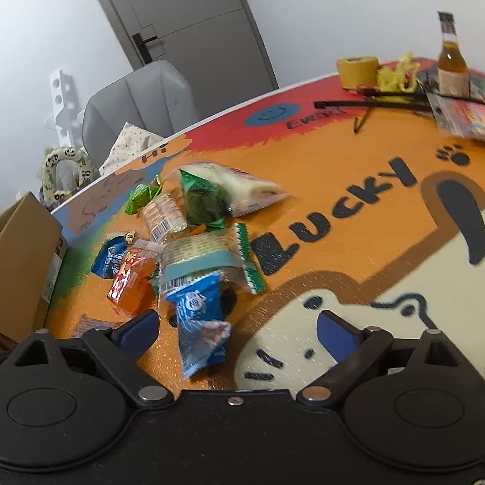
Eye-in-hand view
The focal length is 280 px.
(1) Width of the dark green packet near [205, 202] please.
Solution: Close to 3.5 cm.
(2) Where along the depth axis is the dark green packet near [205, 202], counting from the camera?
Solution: The camera is 23.6 cm from the dark green packet near [205, 202].
